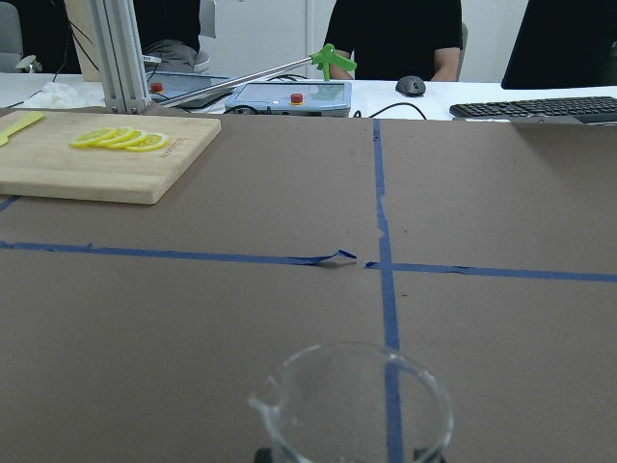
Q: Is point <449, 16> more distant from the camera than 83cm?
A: Yep
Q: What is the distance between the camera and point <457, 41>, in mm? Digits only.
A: 1581
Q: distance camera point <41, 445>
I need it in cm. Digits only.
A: 24.1
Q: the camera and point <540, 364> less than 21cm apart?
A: Nope
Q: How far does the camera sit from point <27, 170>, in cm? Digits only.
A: 50.4
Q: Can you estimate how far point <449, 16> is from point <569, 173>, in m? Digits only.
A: 1.223
